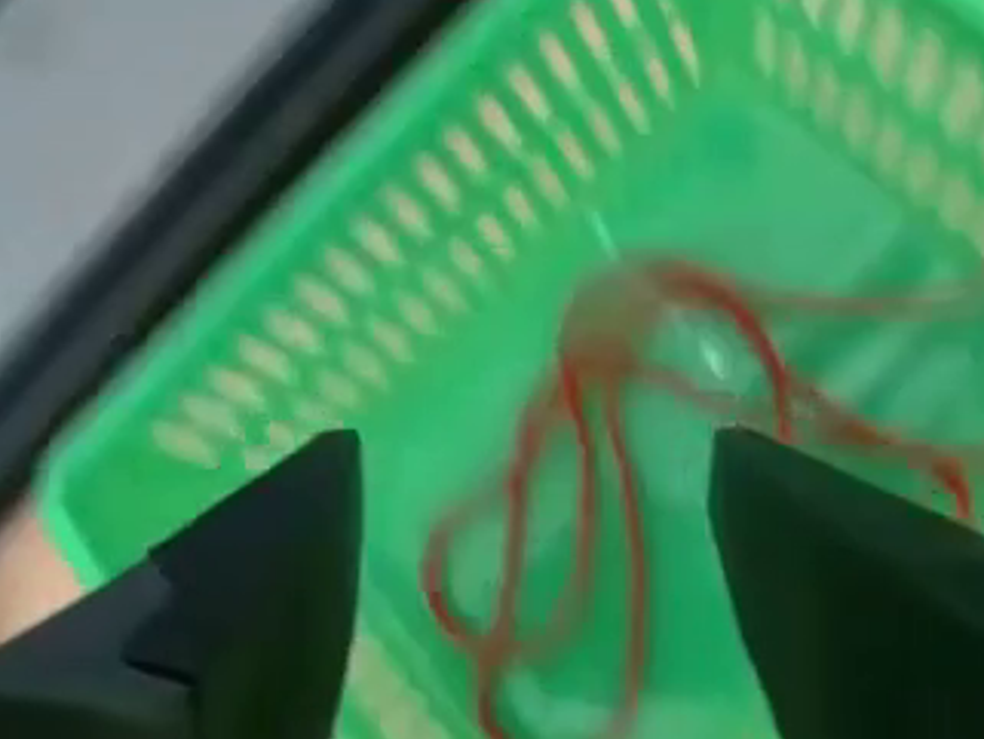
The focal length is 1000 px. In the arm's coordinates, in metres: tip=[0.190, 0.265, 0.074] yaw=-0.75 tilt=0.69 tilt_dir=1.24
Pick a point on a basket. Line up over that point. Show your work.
Basket: at (902, 99)
Spot straight below the gripper: (640, 531)
Error right in the image ≈ 0.048 m
Error up in the image ≈ 0.060 m
Image right, in the arm's axes = (cos(yaw), sin(yaw)) = (cos(-0.75), sin(-0.75)) = (0.732, -0.682)
Image up, in the arm's axes = (-sin(yaw), cos(yaw)) = (0.682, 0.732)
Move = error right * image right + error up * image up = 0.048 * (0.732, -0.682) + 0.060 * (0.682, 0.732) = (0.076, 0.011) m
Target = tip + move = (0.190, 0.265) + (0.076, 0.011) = (0.266, 0.276) m
Distance to move = sqrt(0.076^2 + 0.011^2) = 0.077 m
Lined up to begin with (within 0.02 m)? 0.077 >= 0.02, so no
